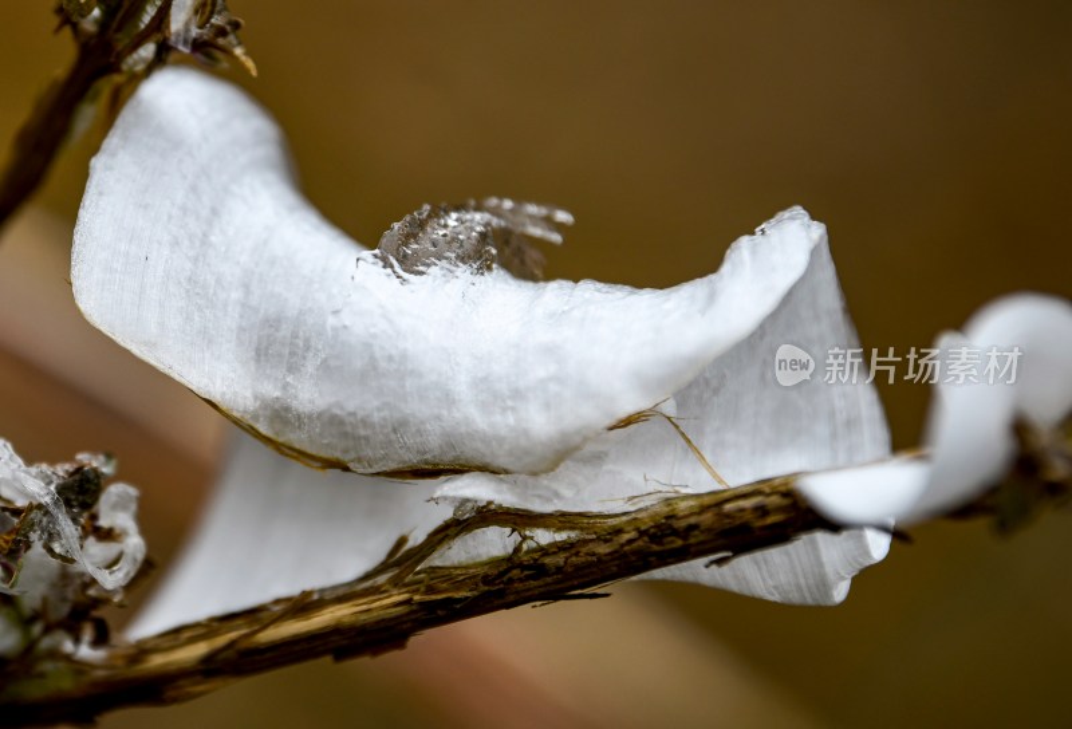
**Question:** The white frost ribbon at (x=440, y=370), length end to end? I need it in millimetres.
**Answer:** 60 millimetres

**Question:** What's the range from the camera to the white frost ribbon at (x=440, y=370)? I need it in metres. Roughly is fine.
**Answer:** 0.11 metres

